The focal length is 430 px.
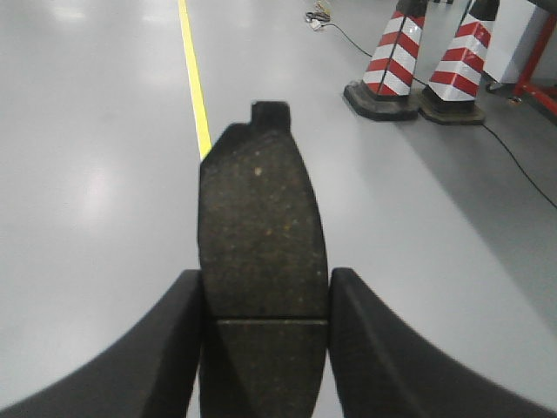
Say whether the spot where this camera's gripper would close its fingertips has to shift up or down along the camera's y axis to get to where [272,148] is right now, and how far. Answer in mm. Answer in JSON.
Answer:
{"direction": "up", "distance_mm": 49}

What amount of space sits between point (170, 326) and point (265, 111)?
0.124m

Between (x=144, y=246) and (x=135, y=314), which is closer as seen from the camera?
(x=135, y=314)

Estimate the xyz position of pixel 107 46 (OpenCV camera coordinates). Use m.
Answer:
(-0.959, -0.864, 2.597)

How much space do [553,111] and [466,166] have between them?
2.623 ft

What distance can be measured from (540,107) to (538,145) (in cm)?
50.7

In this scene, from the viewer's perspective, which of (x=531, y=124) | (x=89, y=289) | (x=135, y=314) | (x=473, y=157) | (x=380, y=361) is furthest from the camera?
(x=531, y=124)

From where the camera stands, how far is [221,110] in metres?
2.183

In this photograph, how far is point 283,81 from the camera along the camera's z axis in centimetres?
252.2

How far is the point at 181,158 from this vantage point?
1.809 m

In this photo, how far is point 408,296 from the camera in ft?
4.630

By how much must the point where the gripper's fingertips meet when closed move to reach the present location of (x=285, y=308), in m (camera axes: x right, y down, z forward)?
(0.008, 0.023, 0.070)

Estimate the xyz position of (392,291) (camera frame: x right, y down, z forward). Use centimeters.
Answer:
(41.6, 33.5, 142.3)

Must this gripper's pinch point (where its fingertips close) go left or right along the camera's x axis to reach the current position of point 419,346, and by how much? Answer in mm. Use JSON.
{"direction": "right", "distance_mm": 29}

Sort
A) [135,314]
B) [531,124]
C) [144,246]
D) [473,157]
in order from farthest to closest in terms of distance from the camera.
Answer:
[531,124] > [473,157] > [144,246] > [135,314]

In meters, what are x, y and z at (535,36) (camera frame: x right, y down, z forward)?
(1.549, -0.889, 2.482)

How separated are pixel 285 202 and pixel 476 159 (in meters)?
2.171

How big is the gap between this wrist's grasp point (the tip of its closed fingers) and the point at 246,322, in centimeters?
4.9

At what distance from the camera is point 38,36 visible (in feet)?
8.621

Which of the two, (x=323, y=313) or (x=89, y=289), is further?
(x=89, y=289)

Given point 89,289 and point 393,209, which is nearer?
point 89,289

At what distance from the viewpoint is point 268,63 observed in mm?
2696

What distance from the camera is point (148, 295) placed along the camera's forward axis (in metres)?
1.138

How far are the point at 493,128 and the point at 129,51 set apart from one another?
2.141 meters

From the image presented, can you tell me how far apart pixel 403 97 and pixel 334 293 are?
2410 millimetres

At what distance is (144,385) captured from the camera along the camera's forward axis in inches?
2.60

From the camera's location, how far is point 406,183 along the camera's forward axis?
1.890 meters
